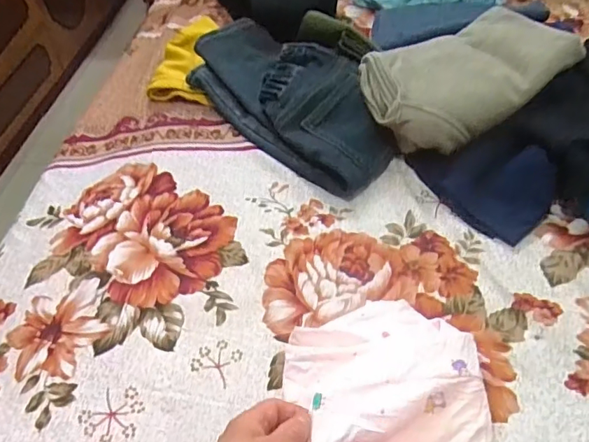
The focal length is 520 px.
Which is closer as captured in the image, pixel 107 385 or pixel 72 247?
pixel 107 385

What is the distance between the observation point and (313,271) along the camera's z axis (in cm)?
59.2

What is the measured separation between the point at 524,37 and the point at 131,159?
0.56 meters

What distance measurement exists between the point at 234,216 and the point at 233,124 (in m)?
0.18

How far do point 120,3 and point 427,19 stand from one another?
1473mm

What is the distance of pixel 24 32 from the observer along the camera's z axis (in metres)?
1.50

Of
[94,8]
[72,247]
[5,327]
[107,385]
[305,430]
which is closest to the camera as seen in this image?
[305,430]

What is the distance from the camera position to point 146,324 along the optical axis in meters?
0.56

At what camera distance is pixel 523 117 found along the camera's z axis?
2.264ft

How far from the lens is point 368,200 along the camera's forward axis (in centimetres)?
66.8

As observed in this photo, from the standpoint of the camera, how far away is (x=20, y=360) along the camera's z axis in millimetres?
553

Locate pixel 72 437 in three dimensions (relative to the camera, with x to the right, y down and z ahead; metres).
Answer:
(-0.207, 0.202, 0.487)

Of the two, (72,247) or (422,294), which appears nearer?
(422,294)

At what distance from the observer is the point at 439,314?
0.55 meters

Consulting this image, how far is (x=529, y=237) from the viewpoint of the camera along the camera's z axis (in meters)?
0.60

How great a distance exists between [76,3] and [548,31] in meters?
1.55

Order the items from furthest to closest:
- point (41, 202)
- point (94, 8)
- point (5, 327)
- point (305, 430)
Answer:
point (94, 8) > point (41, 202) > point (5, 327) > point (305, 430)

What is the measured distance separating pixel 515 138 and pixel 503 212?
11.2 cm

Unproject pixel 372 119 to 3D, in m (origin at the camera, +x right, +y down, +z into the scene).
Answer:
(0.105, -0.136, 0.704)

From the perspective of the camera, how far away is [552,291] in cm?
55.5

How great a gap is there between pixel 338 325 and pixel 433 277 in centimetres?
13.1

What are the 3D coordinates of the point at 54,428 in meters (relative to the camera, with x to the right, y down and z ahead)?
(-0.228, 0.197, 0.496)
